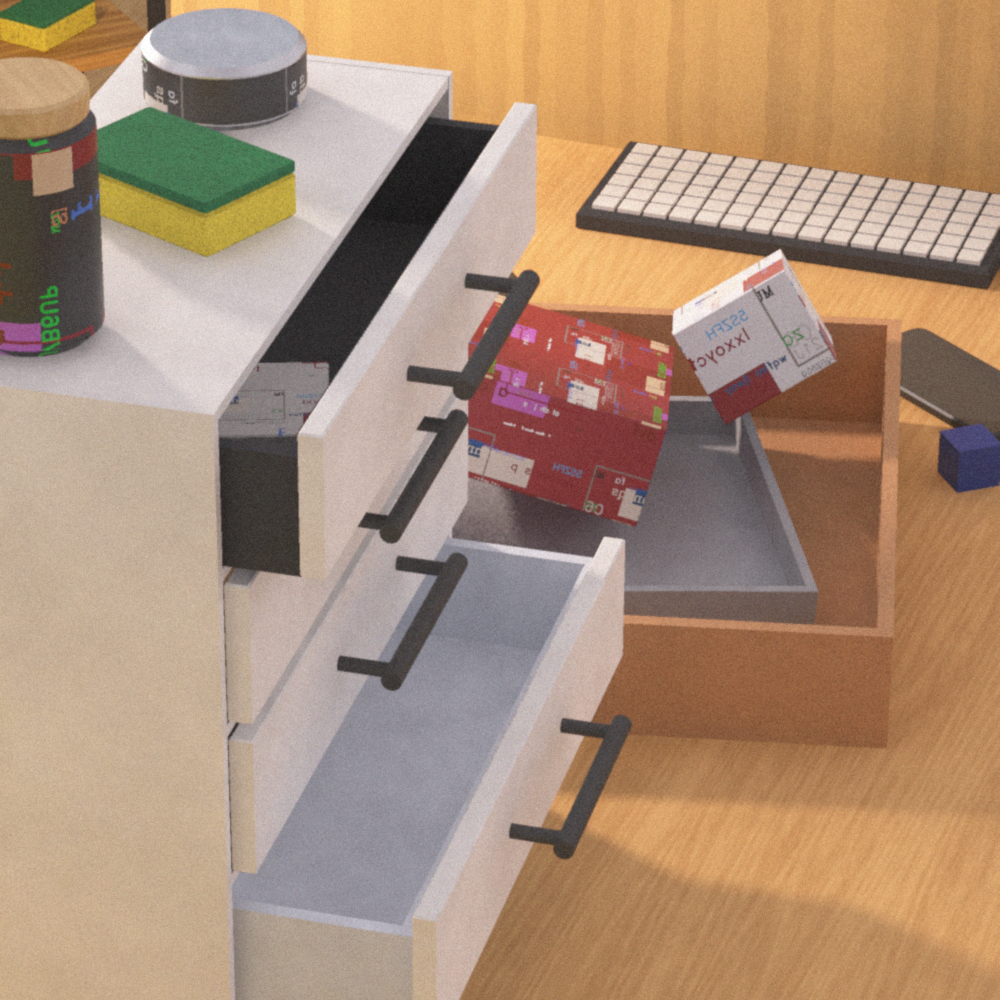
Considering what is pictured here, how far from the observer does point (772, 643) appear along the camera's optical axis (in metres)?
2.487

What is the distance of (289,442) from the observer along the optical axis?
2.057 metres

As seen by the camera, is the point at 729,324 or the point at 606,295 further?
the point at 606,295

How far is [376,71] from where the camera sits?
2.291 metres

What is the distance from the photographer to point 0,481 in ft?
6.578

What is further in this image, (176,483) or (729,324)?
(729,324)

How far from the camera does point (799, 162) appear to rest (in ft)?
10.581

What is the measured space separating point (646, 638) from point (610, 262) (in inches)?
24.51

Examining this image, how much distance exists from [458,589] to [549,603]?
5.2 cm

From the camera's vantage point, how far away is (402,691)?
7.836 feet

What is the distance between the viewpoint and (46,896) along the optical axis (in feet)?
6.937

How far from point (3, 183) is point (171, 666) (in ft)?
0.793

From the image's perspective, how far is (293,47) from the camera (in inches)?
87.82

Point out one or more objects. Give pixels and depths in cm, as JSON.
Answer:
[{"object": "can", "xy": [225, 68], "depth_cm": 220.8}, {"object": "sponge", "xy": [190, 182], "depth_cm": 210.1}]

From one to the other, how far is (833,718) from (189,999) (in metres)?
0.530

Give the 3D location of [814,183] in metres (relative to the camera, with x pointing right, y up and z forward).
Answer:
(0.227, 0.228, 3.140)

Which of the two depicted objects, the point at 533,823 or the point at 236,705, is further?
the point at 533,823

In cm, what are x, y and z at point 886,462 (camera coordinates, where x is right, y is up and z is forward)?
(23.6, 2.3, 265.7)
